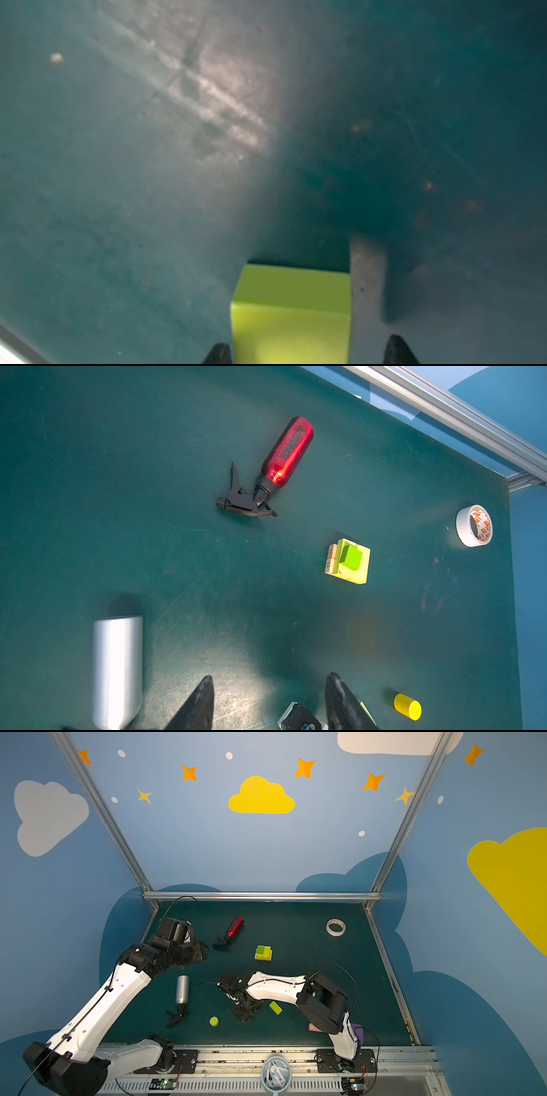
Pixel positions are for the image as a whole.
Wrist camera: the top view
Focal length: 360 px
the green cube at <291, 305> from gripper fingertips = 1.8 centimetres
